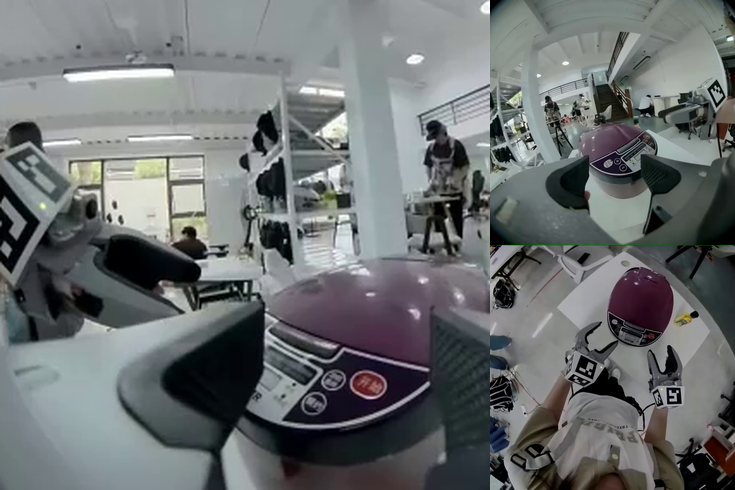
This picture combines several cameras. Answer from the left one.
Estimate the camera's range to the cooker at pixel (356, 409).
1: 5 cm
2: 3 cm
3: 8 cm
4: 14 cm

4

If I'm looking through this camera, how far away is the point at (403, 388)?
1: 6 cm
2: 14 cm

2

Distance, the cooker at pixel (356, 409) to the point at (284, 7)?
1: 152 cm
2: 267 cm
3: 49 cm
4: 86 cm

2

